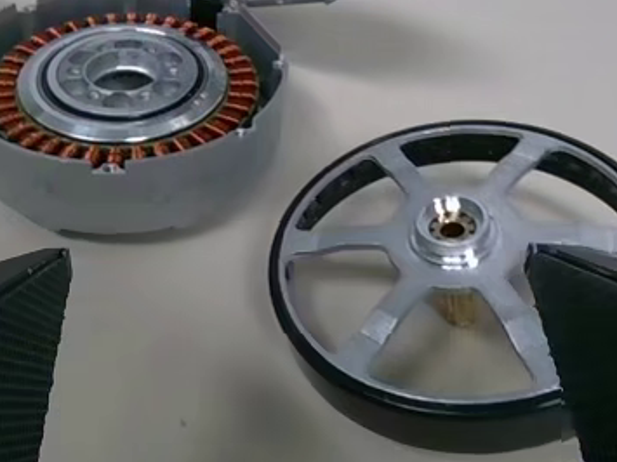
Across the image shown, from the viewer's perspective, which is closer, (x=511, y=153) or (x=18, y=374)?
(x=18, y=374)

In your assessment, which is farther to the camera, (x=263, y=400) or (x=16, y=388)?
(x=263, y=400)

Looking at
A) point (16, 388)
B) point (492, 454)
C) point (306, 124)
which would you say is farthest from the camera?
point (306, 124)

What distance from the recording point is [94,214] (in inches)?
6.73

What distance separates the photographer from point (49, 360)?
0.09 m

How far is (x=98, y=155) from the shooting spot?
0.17 metres

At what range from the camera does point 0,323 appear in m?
0.07

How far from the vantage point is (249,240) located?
0.19 metres

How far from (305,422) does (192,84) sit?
0.312 feet

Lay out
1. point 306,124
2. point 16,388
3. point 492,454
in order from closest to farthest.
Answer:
point 16,388
point 492,454
point 306,124

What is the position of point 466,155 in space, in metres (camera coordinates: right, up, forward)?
(0.041, 0.019, 0.183)

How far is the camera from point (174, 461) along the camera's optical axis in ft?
0.47

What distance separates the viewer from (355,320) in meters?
0.17

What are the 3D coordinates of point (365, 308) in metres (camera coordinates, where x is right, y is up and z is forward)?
(0.014, -0.019, 0.170)

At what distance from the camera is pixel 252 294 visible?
0.17 m

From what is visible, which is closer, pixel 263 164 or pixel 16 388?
pixel 16 388

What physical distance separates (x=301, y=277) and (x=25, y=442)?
10.2 centimetres

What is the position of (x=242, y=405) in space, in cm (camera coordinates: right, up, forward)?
(-1.4, -3.8, 15.2)

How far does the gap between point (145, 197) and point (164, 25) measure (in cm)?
7.0

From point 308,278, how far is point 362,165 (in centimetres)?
3.2

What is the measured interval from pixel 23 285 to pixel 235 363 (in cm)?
8.5

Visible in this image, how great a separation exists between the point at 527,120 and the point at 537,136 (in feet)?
0.18

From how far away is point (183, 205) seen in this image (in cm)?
17.6
